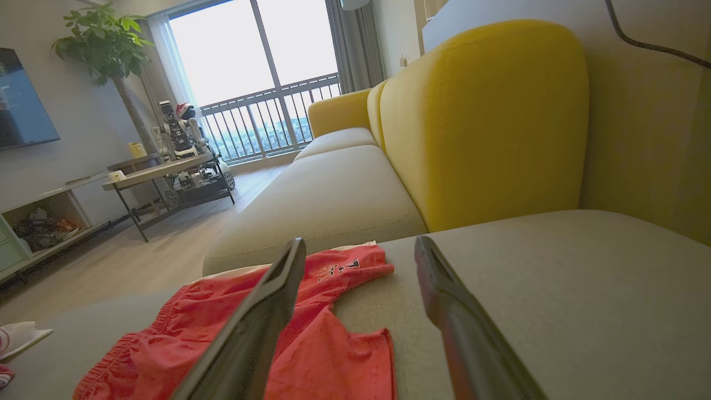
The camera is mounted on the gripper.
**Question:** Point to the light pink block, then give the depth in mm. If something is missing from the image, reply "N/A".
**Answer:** N/A

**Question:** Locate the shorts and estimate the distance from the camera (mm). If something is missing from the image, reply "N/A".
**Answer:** (333,355), 231 millimeters

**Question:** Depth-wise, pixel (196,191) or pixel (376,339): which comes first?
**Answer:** Going with pixel (376,339).

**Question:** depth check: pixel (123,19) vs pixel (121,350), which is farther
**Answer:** Pixel (123,19) is further.

